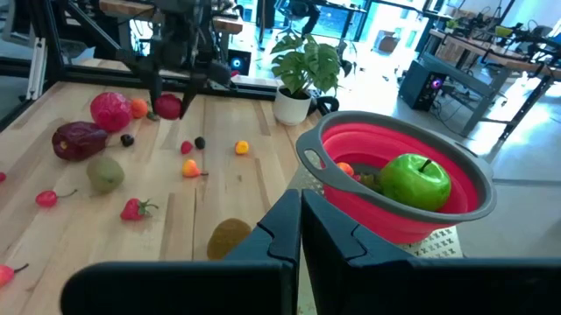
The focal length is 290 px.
**Report the depth value at the spot at pixel 41,79. I need it in inches. Tell me briefly.**
Roughly 26.3 inches from the viewpoint.

**what is distance of the spot at pixel 70,108 to the camera
I need it in inches. Answer in a sentence.**
I'd estimate 25.3 inches.

**Under 10 inches from the camera, the spot at pixel 178,137?**
Nope.

**Which one is deeper in the image, the spot at pixel 456,23 or the spot at pixel 405,18? Answer in a sentence.**
The spot at pixel 405,18 sits farther back.

**Using depth, how far is the spot at pixel 456,23 from the spot at pixel 405,18 (inches)? Tell me briefly.**
roughly 55.0 inches

**between the spot at pixel 131,172 and the spot at pixel 177,237 which is further from camera
Answer in a sentence.**
The spot at pixel 131,172 is the more distant one.

